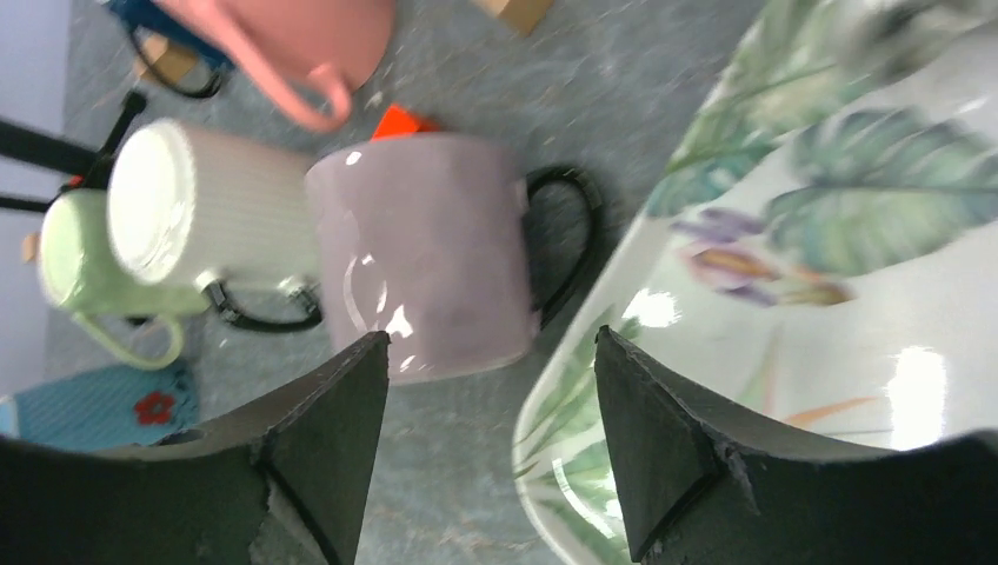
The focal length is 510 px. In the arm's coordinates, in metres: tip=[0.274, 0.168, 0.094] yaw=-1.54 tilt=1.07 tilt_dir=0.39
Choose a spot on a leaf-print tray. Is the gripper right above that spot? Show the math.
Leaf-print tray: at (778, 283)
Going straight down, the gripper lands at: (581, 336)
Offset right in the picture: about 0.071 m
Offset up in the picture: about 0.020 m
Picture right, in the arm's axes = (cos(yaw), sin(yaw)) = (cos(-1.54), sin(-1.54)) = (0.031, -1.000)
Picture up, in the arm's axes = (-sin(yaw), cos(yaw)) = (1.000, 0.031)
Move = offset right * picture right + offset up * picture up = 0.071 * (0.031, -1.000) + 0.020 * (1.000, 0.031) = (0.022, -0.070) m
Target = tip + move = (0.274, 0.168) + (0.022, -0.070) = (0.296, 0.098) m
Length of the move = sqrt(0.022^2 + (-0.070)^2) = 0.073 m
Lined up (within 0.02 m)? 0.073 >= 0.02, so no
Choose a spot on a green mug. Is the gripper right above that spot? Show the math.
Green mug: at (88, 287)
Going straight down, the gripper lands at: (581, 336)
Offset right in the picture: about -0.310 m
Offset up in the picture: about 0.027 m
Picture right, in the arm's axes = (cos(yaw), sin(yaw)) = (cos(-1.54), sin(-1.54)) = (0.031, -1.000)
Picture up, in the arm's axes = (-sin(yaw), cos(yaw)) = (1.000, 0.031)
Move = offset right * picture right + offset up * picture up = -0.310 * (0.031, -1.000) + 0.027 * (1.000, 0.031) = (0.017, 0.311) m
Target = tip + move = (0.274, 0.168) + (0.017, 0.311) = (0.291, 0.479) m
Length of the move = sqrt(0.017^2 + 0.311^2) = 0.311 m
Lined up (within 0.02 m)? 0.311 >= 0.02, so no
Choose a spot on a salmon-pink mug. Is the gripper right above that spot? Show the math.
Salmon-pink mug: at (306, 41)
Going straight down, the gripper lands at: (581, 336)
Offset right in the picture: about -0.142 m
Offset up in the picture: about 0.154 m
Picture right, in the arm's axes = (cos(yaw), sin(yaw)) = (cos(-1.54), sin(-1.54)) = (0.031, -1.000)
Picture up, in the arm's axes = (-sin(yaw), cos(yaw)) = (1.000, 0.031)
Move = offset right * picture right + offset up * picture up = -0.142 * (0.031, -1.000) + 0.154 * (1.000, 0.031) = (0.150, 0.147) m
Target = tip + move = (0.274, 0.168) + (0.150, 0.147) = (0.424, 0.315) m
Length of the move = sqrt(0.150^2 + 0.147^2) = 0.210 m
Lined up (within 0.02 m)? 0.210 >= 0.02, so no
